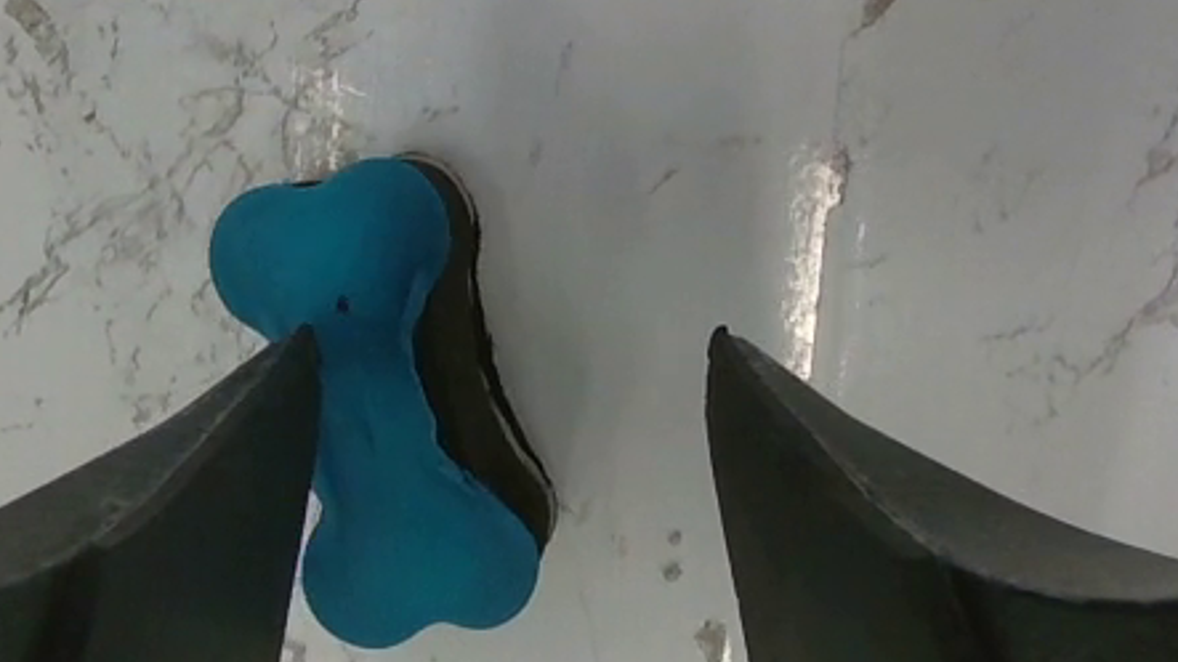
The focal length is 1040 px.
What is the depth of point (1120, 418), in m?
0.167
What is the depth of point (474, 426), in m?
0.165
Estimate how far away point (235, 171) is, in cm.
17.4
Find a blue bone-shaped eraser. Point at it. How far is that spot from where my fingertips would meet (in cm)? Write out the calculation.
Where the fingertips would meet: pixel (510, 363), depth ≈ 14.9 cm
Blue bone-shaped eraser: pixel (376, 402), depth ≈ 15.0 cm
Ahead = object depth − fingertip depth = 15.0 − 14.9 = 0.1 cm
Right of the fingertips ≈ -1.9 cm
Down from the fingertips ≈ 0.6 cm
Straight-line distance = √(ahead² + right² + down²) = √(0.1² + (-1.9)² + 0.6²) = 2.0 cm
